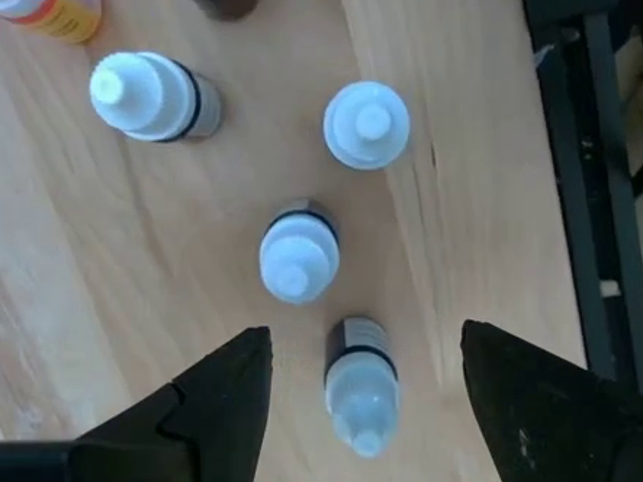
How far away from the viewer does the single white-capped bottle near [360, 386] sit, in inches?
Answer: 4 inches
Compute the depth of the spot at pixel [603, 320] in camera coordinates. Answer in inches.
Answer: 5 inches
Could you estimate how far the spot at pixel [620, 176] is from the camera, in inches?
Answer: 5 inches
Judge whether the spot at pixel [2, 369] lies more than 10 inches away from the camera. (yes/no)
Answer: No
Report the depth value at the spot at pixel [491, 106]. Answer in inches.
Answer: 5 inches
I'm checking: the spot at pixel [604, 241] further than 12 inches from the camera? (yes/no)
Answer: No
How far back from the lens is the spot at pixel [0, 244], in inches?
Answer: 5 inches
